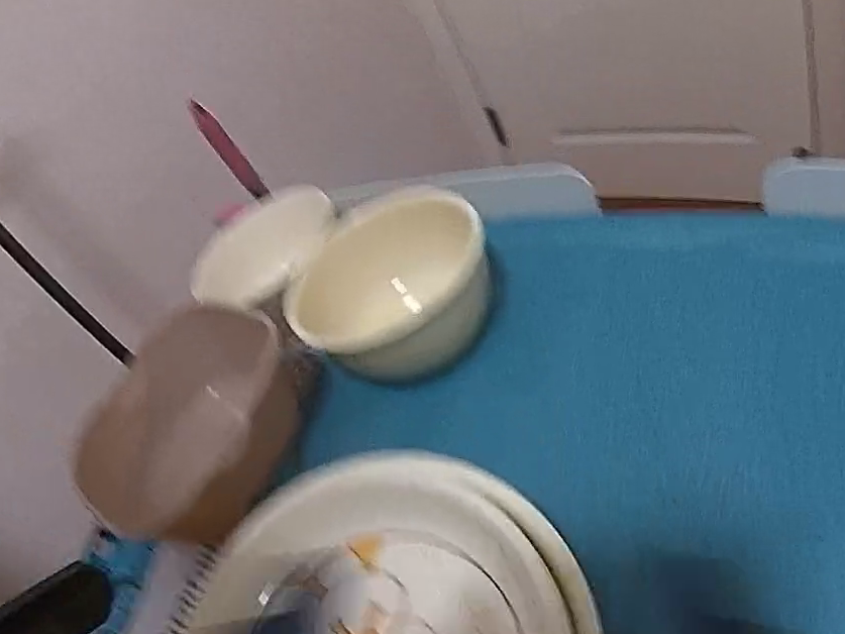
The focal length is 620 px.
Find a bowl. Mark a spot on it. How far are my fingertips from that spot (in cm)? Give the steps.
Where the fingertips would meet: pixel (499, 576), depth ~ 12.9 cm
Bowl: pixel (391, 295), depth ~ 35.6 cm
Forward = object depth - fingertip depth = 35.6 - 12.9 = 22.7 cm
Right of the fingertips ~ -6.1 cm
Down from the fingertips ~ -10.0 cm
Total distance = sqrt(forward**2 + right**2 + down**2) = sqrt(22.7**2 + (-6.1)**2 + (-10.0)**2) = 25.5 cm
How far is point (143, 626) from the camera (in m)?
0.292
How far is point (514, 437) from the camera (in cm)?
28.6
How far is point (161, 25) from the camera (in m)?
0.639
